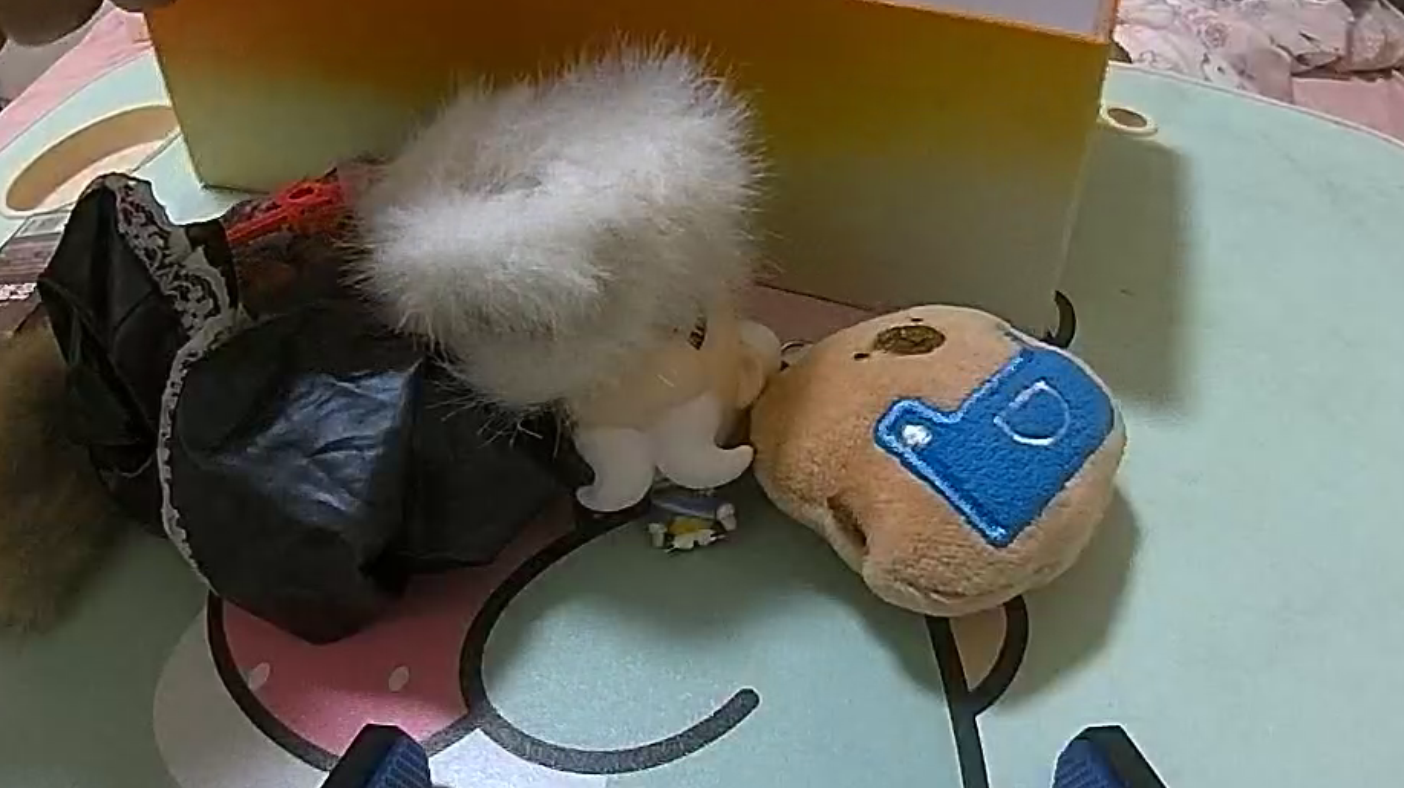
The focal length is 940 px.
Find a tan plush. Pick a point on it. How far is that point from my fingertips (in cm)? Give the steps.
Where the fingertips would meet: at (742, 756), depth ≈ 12.9 cm
Tan plush: at (950, 453), depth ≈ 12.1 cm
Forward = object depth - fingertip depth = 12.1 - 12.9 = -0.8 cm
Right of the fingertips ≈ 2.7 cm
Down from the fingertips ≈ -4.2 cm
Distance = √(forward² + right² + down²) = √((-0.8)² + 2.7² + (-4.2)²) = 5.1 cm
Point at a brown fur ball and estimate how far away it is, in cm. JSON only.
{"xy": [5, 514], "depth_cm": 12.1}
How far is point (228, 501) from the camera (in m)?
0.116
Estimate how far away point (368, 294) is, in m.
0.123
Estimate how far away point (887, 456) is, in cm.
12.3
